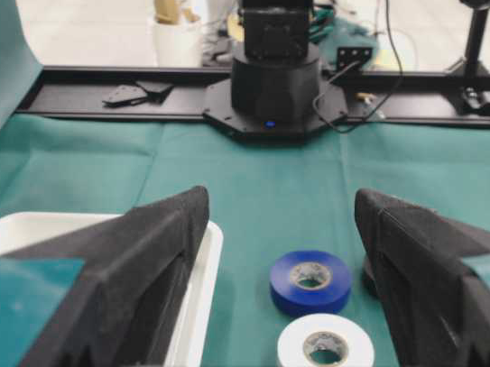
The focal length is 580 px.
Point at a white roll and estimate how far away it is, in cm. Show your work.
Pixel: (320, 332)
Edge pixels: (278, 342), (371, 342)
Apparent span = 371 - 278 = 93 px
Actual span ≈ 7.4 cm
Depth = focal length · actual span / apparent span = 580 · 7.4 / 93 = 46.2 cm
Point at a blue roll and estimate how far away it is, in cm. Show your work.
Pixel: (309, 280)
Edge pixels: (270, 283), (351, 283)
Apparent span = 351 - 270 = 81 px
Actual span ≈ 7.3 cm
Depth = focal length · actual span / apparent span = 580 · 7.3 / 81 = 52.3 cm
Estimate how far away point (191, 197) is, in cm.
14.9
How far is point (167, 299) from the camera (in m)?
0.134
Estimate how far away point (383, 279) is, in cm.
14.2
